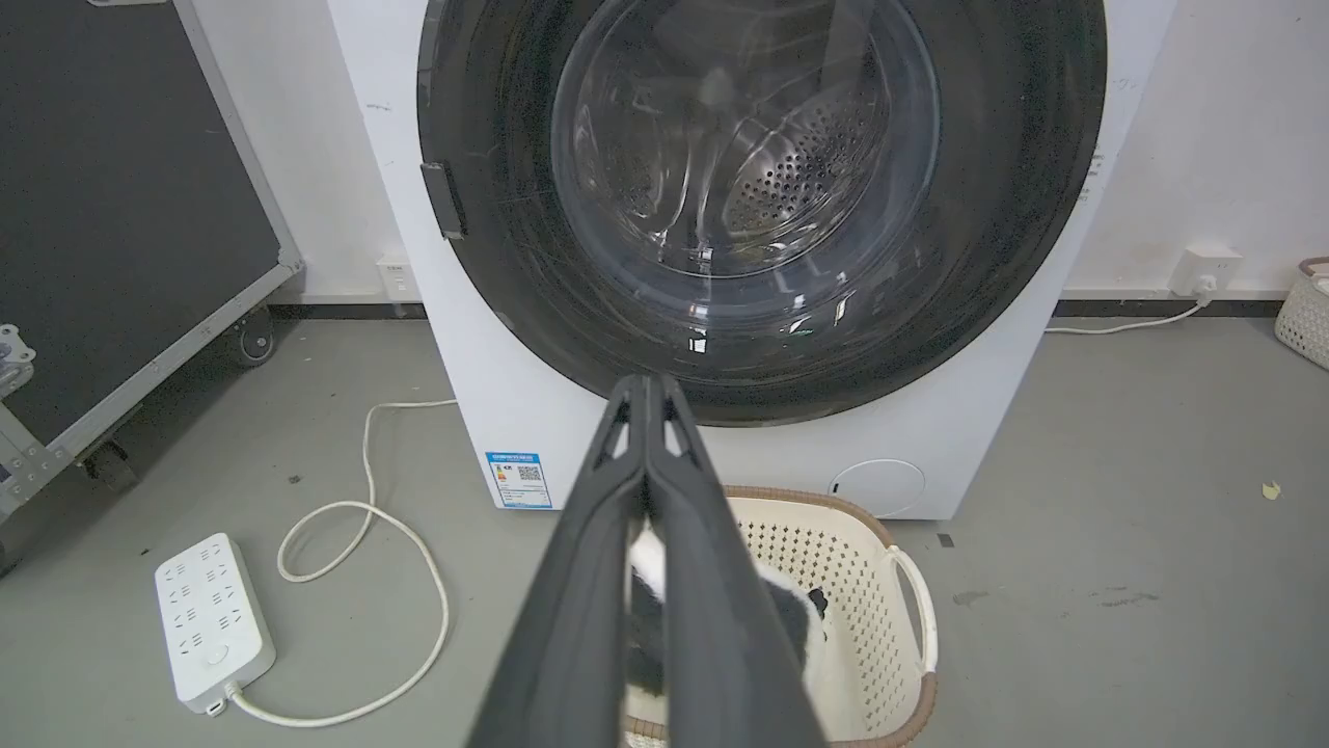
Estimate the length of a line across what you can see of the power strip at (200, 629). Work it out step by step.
Actual size ≈ 11.0 cm
Endpoints: (167, 642), (257, 609)
Size in pixels = √((257 - 167)² + (642 - 609)²) = 96 px
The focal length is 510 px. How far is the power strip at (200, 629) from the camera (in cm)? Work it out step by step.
Distance = focal length × actual size / size in pixels = 510 × 11.0 / 96 = 58.4 cm
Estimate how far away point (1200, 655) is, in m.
0.528
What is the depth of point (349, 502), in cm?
76.7
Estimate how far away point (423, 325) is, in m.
1.181
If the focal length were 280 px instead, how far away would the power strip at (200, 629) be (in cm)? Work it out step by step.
Distance = focal length × actual size / size in pixels = 280 × 11.0 / 96 = 32.1 cm
